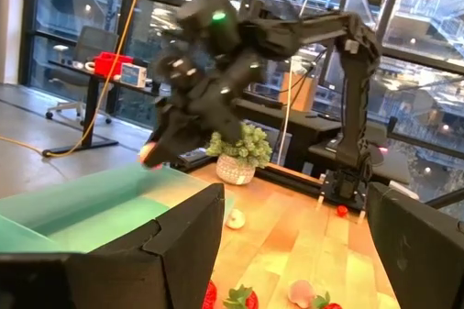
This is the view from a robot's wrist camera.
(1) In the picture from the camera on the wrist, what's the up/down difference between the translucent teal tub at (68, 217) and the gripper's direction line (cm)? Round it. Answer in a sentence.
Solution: Relative to where the jaws point in the wrist view, the translucent teal tub is 17 cm down.
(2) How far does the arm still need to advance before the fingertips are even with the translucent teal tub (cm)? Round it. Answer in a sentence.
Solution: Looking down the gripper's axis, the fingertips are behind the translucent teal tub by 25 cm.
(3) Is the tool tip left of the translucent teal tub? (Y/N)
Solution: N
